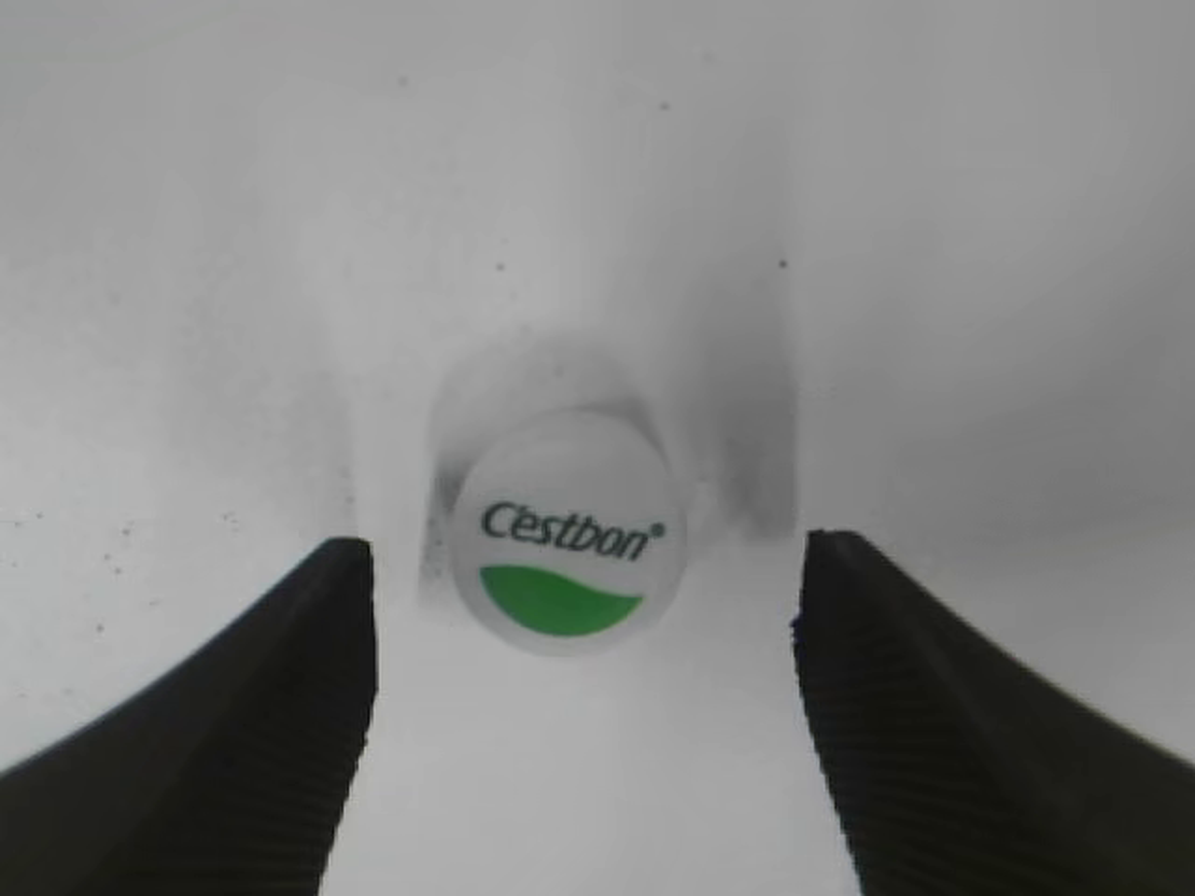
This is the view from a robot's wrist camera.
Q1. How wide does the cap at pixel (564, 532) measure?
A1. Looks like 1.1 inches.

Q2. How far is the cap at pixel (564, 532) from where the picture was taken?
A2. It's 4.3 inches away.

